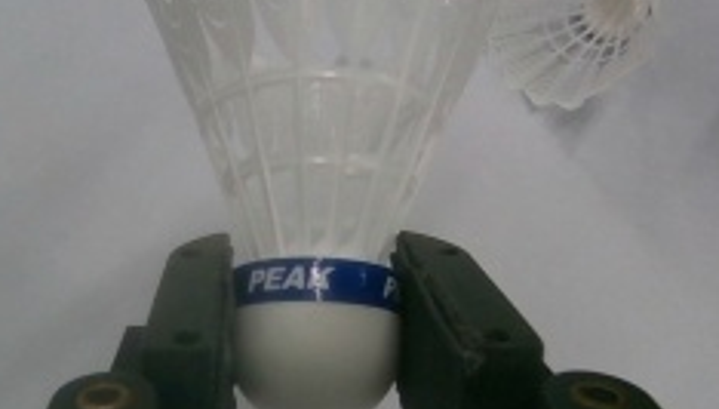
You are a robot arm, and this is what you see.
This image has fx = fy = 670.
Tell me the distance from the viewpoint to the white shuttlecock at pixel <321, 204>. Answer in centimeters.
Roughly 8.2 centimeters from the viewpoint.

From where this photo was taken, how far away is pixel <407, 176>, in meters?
Somewhere near 0.087 meters.

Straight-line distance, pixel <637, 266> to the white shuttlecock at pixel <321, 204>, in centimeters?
It's about 20.9 centimeters.

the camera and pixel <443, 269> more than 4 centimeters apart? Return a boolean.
True

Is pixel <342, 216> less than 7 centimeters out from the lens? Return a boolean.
False

